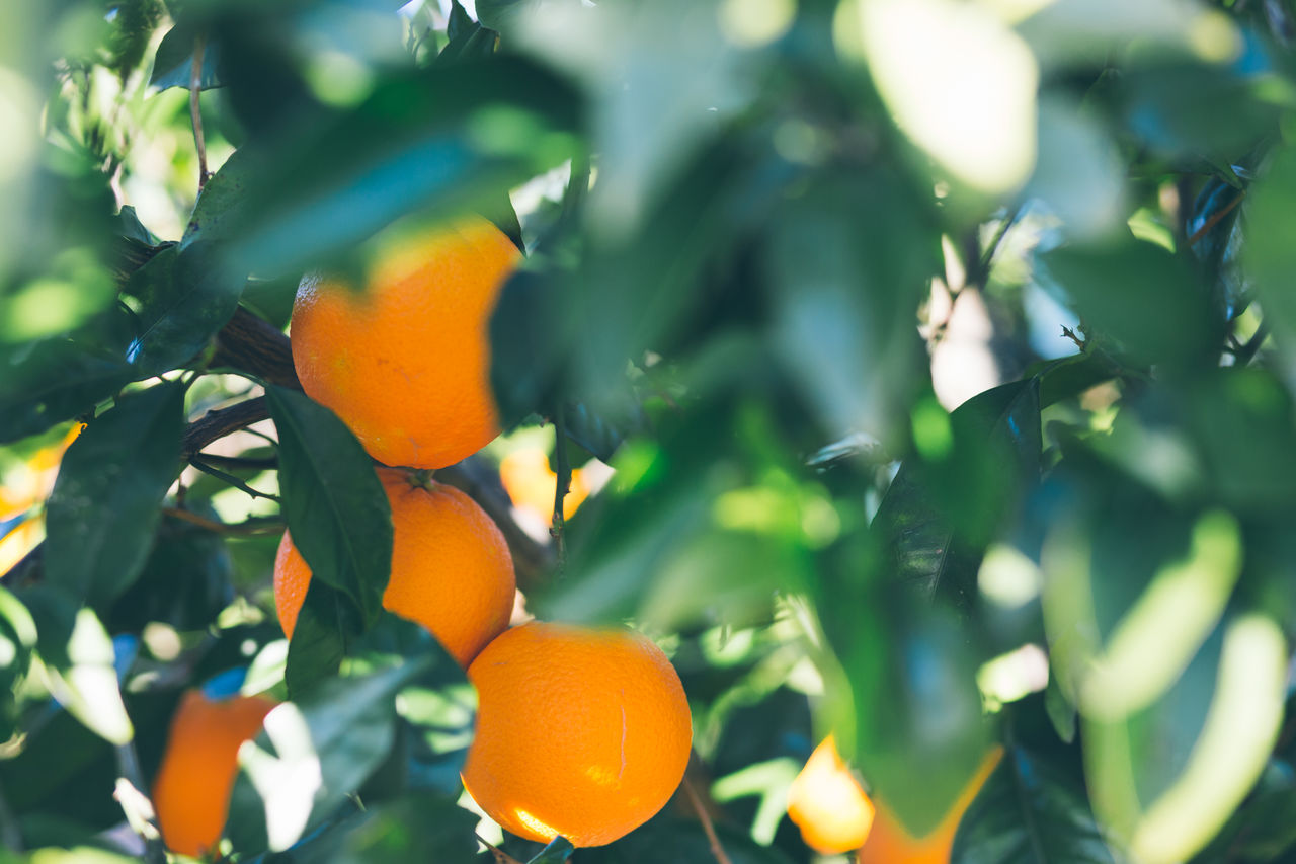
Of the twig at (560, 485) and the blurred orange at (203, 767), which has the smaller depth?
the twig
Before I do anything, I need to know how wide the orange at (408, 344) is.
7.9 cm
